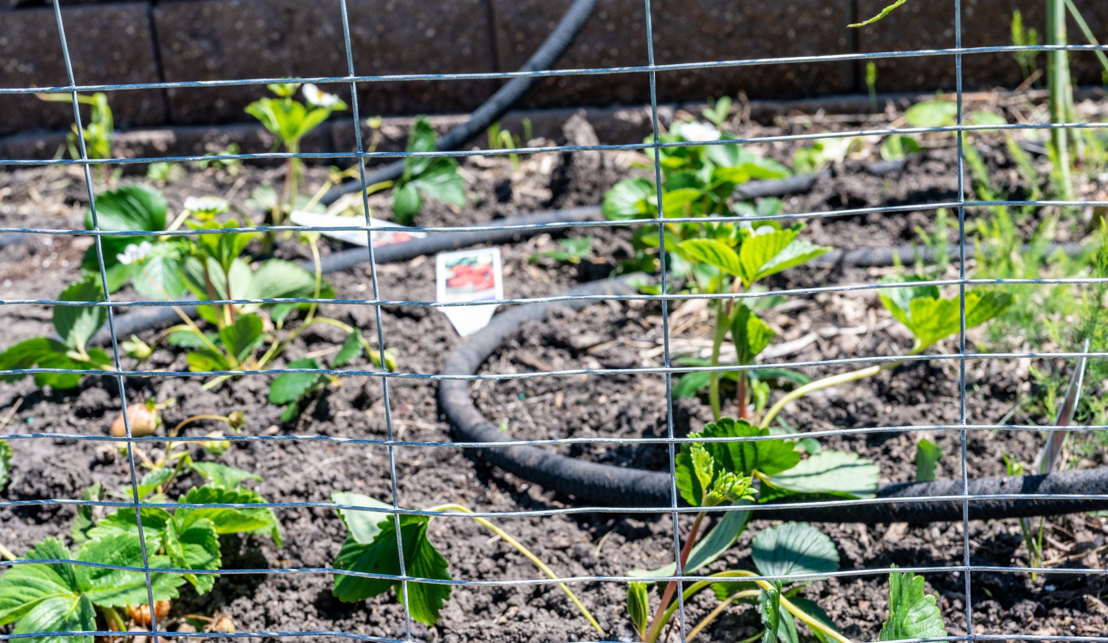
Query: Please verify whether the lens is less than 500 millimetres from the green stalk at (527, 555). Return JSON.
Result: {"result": false}
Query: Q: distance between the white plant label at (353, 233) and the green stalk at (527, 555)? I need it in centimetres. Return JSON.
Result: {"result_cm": 57.2}
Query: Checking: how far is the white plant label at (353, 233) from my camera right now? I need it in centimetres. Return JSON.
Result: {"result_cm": 148.4}
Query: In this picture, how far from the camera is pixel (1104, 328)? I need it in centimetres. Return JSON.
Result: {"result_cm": 104.1}
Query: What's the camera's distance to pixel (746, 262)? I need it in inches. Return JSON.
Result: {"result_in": 39.2}
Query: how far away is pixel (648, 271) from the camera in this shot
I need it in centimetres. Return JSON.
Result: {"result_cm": 133.8}
